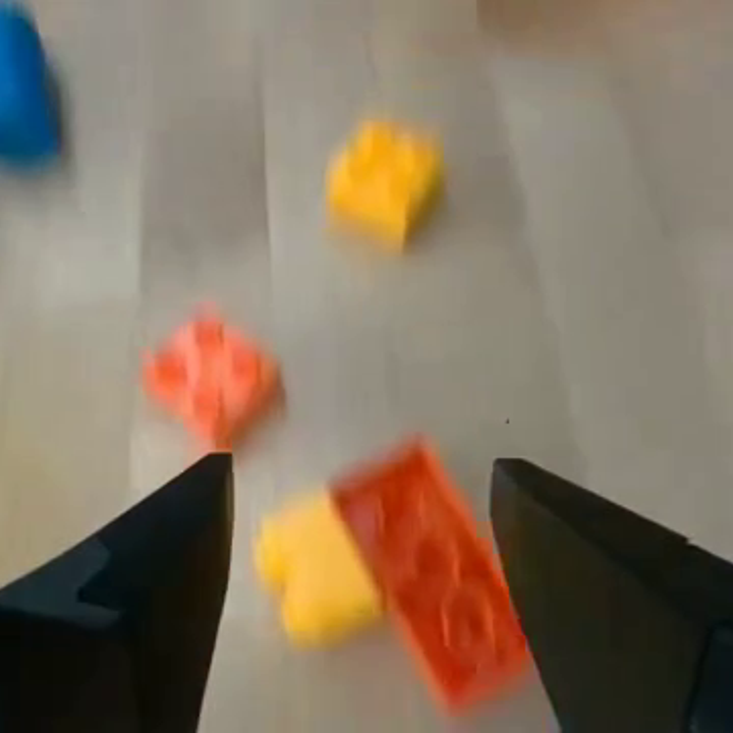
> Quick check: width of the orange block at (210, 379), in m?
0.036 m.
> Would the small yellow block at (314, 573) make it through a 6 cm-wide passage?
Yes.
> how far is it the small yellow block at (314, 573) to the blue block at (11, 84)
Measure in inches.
8.2 in.
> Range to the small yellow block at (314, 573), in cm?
16.5 cm.
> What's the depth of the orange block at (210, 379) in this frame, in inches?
7.8 in.
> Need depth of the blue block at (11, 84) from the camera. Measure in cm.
24.5 cm.
